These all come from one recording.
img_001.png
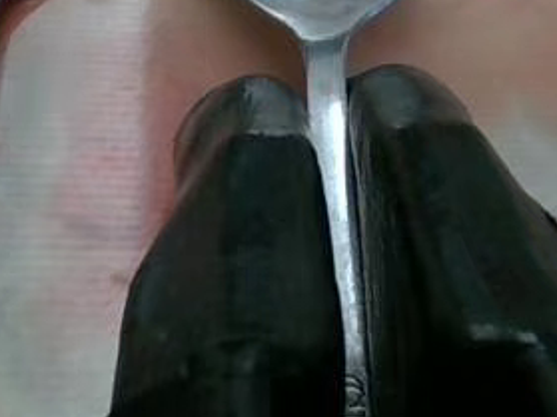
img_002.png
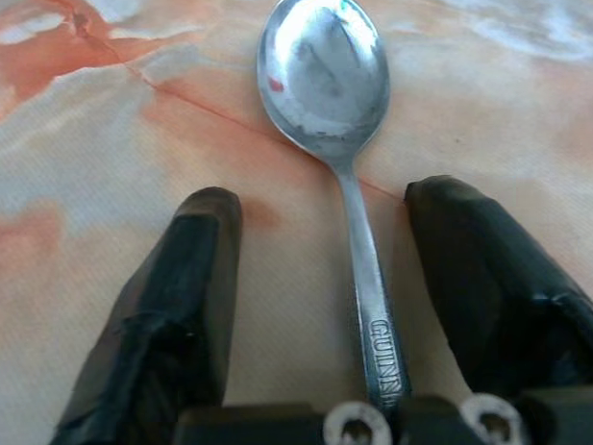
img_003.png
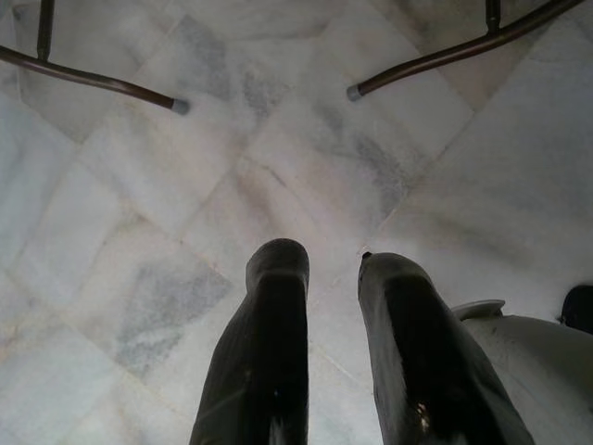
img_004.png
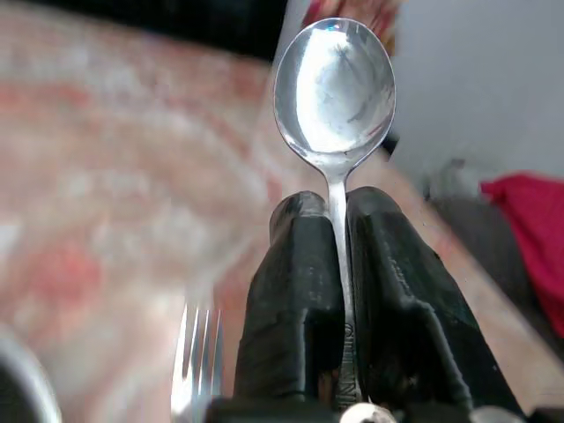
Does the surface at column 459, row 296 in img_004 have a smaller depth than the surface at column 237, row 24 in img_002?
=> yes
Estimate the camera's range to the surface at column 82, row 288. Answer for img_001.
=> 102 mm
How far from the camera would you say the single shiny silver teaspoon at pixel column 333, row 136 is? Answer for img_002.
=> 118 mm
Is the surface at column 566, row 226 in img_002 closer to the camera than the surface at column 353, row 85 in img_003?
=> yes
